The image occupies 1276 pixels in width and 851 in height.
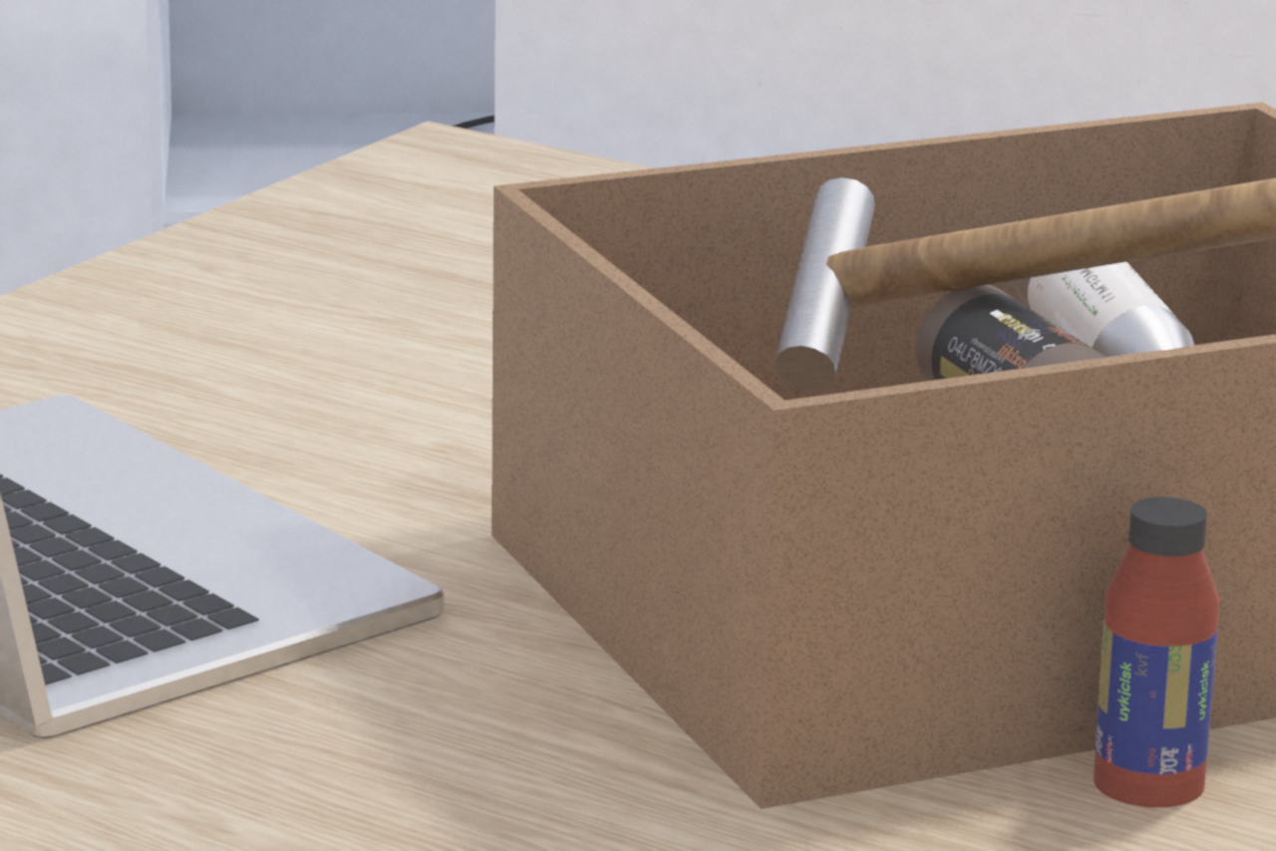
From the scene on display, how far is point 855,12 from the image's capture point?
7.707 ft

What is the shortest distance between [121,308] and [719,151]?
0.483 meters

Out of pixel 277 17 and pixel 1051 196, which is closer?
pixel 1051 196

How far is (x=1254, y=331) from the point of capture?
191.5cm

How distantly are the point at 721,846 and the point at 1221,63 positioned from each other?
2.797 ft

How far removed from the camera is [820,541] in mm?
1522

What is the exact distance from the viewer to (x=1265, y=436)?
1.590 metres

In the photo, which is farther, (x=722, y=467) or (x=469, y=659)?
(x=469, y=659)

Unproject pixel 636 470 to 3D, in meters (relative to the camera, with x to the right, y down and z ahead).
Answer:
(-0.001, 0.019, 1.633)

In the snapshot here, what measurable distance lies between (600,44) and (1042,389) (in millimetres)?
962

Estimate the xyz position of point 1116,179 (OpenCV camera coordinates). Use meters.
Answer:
(0.229, -0.118, 1.870)

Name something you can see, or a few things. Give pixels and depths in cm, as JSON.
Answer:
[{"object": "bottle", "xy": [1157, 660], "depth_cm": 153.9}]

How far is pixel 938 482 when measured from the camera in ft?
5.033

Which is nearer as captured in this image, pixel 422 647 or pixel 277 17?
pixel 422 647

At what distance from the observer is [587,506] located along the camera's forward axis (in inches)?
66.57

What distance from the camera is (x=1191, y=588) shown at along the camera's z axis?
153.4cm

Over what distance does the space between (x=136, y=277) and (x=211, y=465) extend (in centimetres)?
28.4

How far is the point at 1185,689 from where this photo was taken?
60.82 inches
